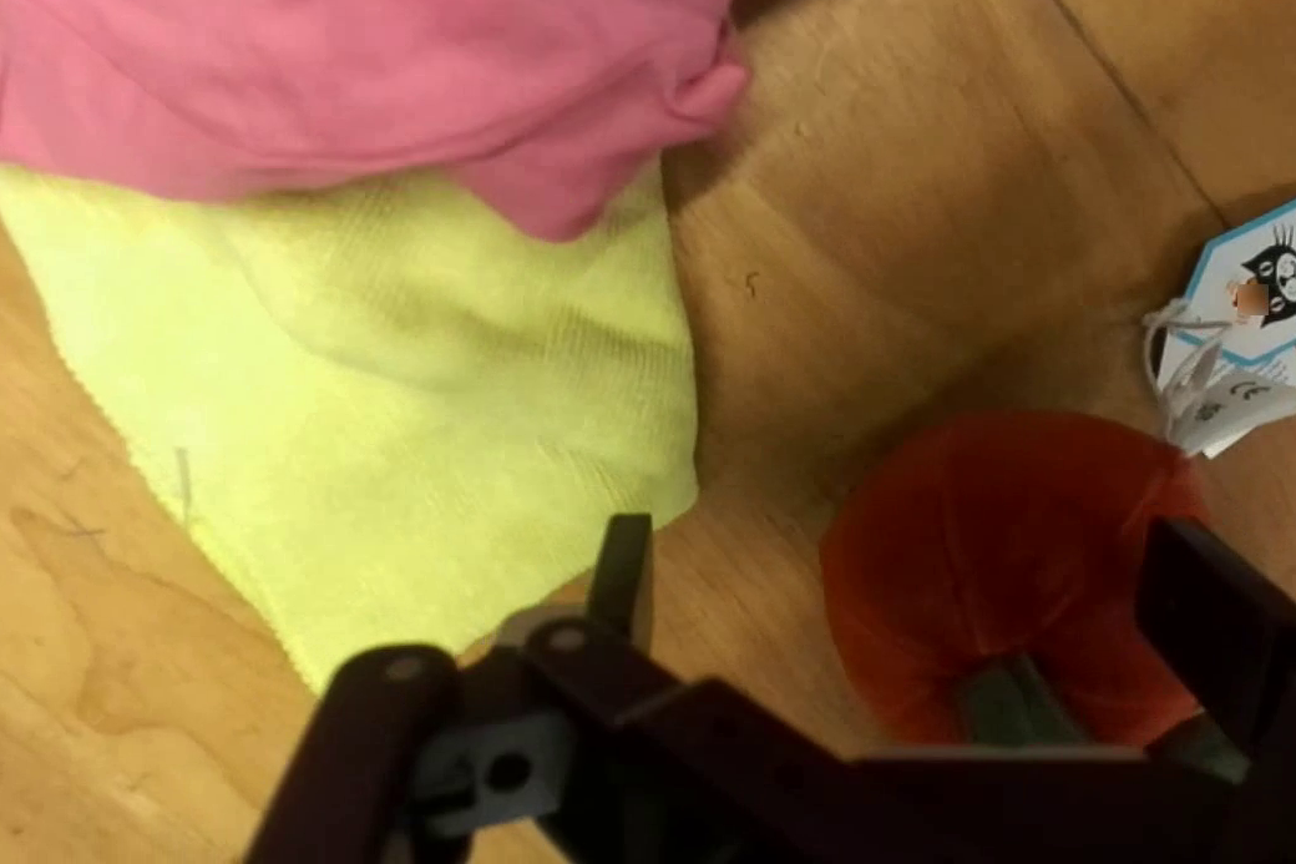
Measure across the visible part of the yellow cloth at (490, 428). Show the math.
Physical size ≈ 13.3 cm
Edges: (115, 426), (695, 430)
Apparent size = √((695 - 115)² + (430 - 426)²) = 580 px
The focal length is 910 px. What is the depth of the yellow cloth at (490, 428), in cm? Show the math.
Depth = focal length · physical size / apparent size = 910 · 13.3 / 580 = 20.9 cm
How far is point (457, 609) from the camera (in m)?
0.224
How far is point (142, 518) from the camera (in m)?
0.230
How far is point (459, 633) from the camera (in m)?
0.225
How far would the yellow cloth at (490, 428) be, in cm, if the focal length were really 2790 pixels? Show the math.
Depth = focal length · physical size / apparent size = 2790 · 13.3 / 580 = 64.0 cm
